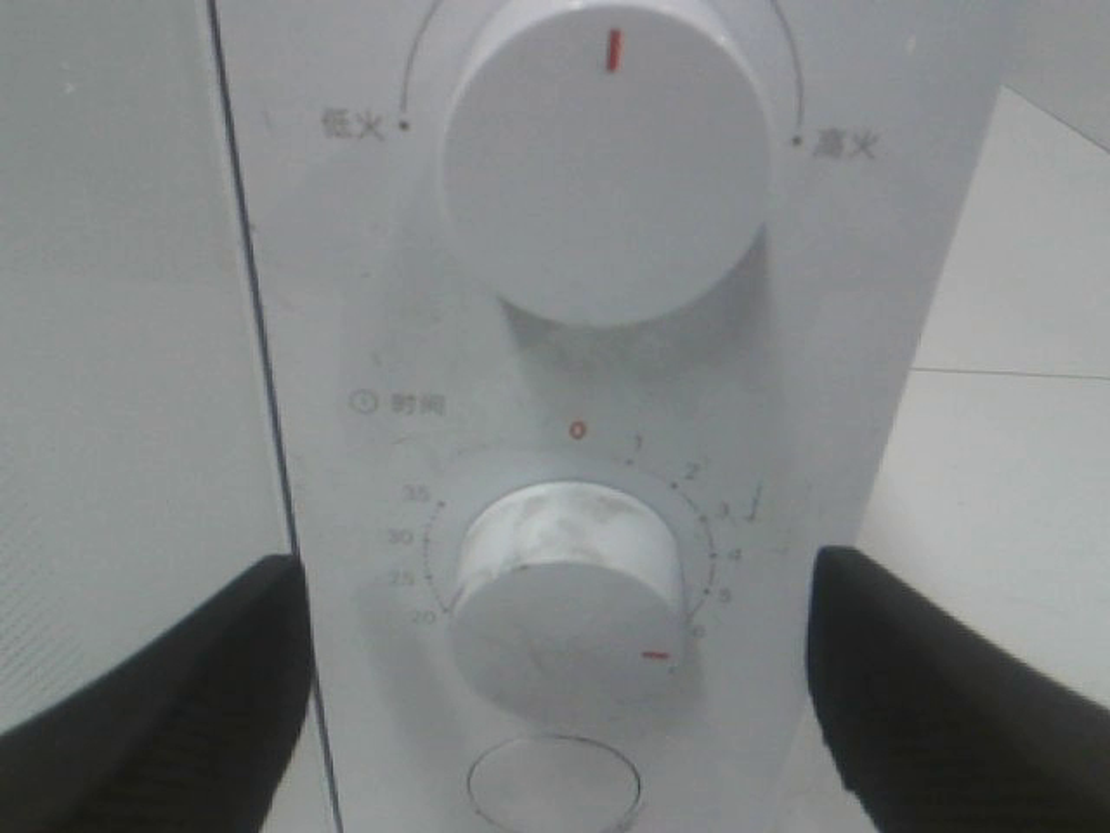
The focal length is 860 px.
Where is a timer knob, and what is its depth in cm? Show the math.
Pixel: (568, 611)
Edge pixels: (453, 609), (682, 583)
Apparent size = √((682 − 453)² + (609 − 583)²) = 230 px
Actual size ≈ 3.4 cm
Distance from the camera = focal length × actual size ÷ apparent size = 860 × 3.4 ÷ 230 = 12.7 cm
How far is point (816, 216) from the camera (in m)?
0.11
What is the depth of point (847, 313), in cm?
11.8
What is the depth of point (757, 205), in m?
0.09
